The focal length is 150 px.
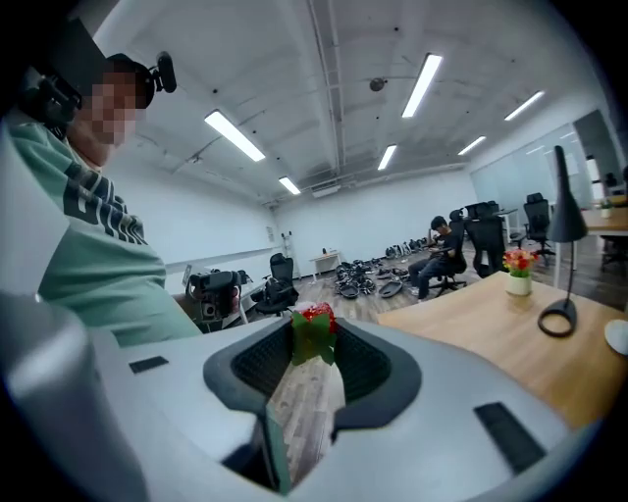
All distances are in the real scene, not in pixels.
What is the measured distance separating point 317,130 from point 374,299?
3558 millimetres

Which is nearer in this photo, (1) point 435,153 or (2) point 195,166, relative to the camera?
(2) point 195,166

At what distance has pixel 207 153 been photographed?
213.9cm

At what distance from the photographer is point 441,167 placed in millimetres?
3912

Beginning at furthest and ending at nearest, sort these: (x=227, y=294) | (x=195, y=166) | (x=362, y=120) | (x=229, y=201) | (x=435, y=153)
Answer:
1. (x=435, y=153)
2. (x=229, y=201)
3. (x=362, y=120)
4. (x=195, y=166)
5. (x=227, y=294)

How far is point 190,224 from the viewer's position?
2.210 metres

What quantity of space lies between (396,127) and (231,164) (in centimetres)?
431.2

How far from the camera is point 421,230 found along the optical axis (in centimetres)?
461.4

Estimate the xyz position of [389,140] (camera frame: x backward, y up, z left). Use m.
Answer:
(-3.660, 3.254, -2.291)

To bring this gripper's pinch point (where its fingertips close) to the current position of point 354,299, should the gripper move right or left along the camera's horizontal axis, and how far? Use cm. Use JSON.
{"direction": "right", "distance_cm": 77.4}

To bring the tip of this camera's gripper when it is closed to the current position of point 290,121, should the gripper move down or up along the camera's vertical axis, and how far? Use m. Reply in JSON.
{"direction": "up", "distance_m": 2.401}

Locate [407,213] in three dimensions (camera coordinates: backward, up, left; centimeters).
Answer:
(-470.3, 122.0, -334.0)

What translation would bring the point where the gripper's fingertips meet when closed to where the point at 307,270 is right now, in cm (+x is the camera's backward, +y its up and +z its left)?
(-553.0, -81.5, 22.6)

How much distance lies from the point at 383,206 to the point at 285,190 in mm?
3571

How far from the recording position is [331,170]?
4.624 m

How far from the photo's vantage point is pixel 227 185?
10.507 feet

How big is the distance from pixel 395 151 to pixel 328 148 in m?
2.843

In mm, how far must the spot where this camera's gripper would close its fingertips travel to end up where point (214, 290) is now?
290

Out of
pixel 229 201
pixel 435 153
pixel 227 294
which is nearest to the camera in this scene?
pixel 227 294

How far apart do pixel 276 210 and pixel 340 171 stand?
9.563 ft

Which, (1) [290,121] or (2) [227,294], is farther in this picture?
(1) [290,121]

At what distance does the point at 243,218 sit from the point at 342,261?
11.811 feet

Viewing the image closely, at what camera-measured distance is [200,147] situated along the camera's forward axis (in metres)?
1.885

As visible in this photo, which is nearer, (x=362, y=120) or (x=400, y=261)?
(x=362, y=120)

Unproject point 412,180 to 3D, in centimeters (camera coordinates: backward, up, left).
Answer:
(-456.7, 243.2, -360.3)

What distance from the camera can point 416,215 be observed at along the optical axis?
4.620 m

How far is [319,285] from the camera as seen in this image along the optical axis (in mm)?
4131
